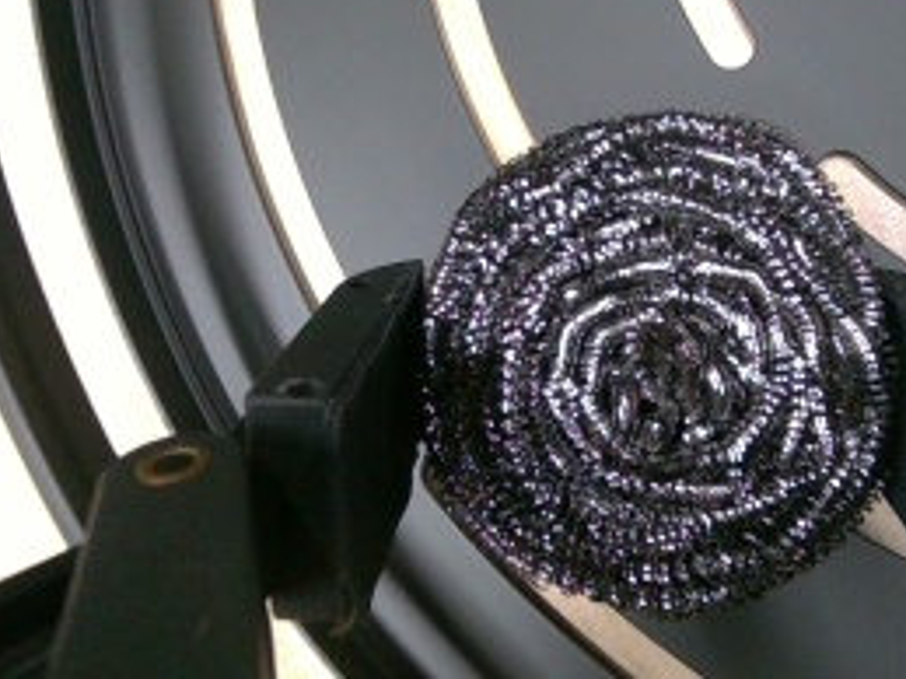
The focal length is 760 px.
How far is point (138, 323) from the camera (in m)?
0.137
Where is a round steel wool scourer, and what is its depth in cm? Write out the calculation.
Position in the image: (659, 400)
Edge pixels: (659, 117), (659, 610)
Apparent size = 610 - 117 = 493 px
Actual size ≈ 4.6 cm
Distance from the camera = focal length * actual size / apparent size = 760 * 4.6 / 493 = 7.1 cm
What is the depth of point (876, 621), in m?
0.117
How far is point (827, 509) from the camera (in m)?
0.068
